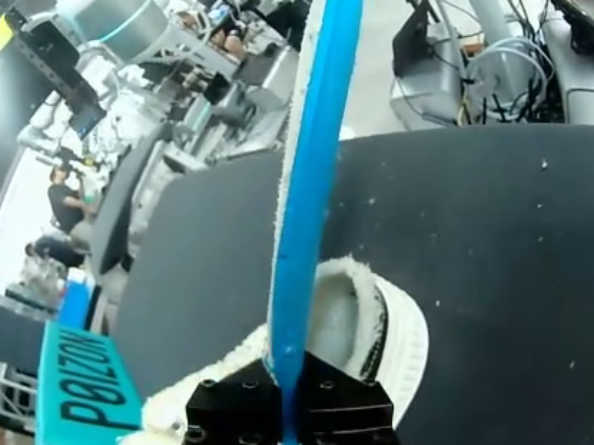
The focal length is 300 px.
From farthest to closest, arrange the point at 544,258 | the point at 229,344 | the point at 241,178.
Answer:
the point at 241,178, the point at 229,344, the point at 544,258

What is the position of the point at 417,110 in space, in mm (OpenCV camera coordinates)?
(384, -363, 872)

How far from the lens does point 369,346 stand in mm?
121

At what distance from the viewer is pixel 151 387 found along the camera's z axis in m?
0.33

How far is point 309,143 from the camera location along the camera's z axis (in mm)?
68

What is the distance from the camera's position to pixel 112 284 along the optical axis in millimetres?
1126

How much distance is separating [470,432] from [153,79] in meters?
3.88

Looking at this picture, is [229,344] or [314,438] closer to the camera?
[314,438]

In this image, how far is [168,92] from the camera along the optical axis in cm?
334.8

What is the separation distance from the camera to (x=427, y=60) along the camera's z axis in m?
0.83

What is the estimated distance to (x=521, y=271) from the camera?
0.411ft

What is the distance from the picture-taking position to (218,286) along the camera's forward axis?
31.2cm

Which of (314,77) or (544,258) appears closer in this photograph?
(314,77)

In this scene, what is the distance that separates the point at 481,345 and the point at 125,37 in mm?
498

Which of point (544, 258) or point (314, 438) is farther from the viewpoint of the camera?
point (544, 258)

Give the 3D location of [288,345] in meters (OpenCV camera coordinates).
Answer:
(-0.002, 0.034, 0.080)

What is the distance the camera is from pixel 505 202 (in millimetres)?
146

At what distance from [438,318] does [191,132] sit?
3.22 m

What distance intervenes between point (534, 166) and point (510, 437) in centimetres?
15.0

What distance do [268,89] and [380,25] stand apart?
0.95 meters

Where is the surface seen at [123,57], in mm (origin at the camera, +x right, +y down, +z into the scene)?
(-251, -251, 346)

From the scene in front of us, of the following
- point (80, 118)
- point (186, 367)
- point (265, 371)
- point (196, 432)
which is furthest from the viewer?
point (186, 367)

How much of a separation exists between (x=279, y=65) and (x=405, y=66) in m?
1.18
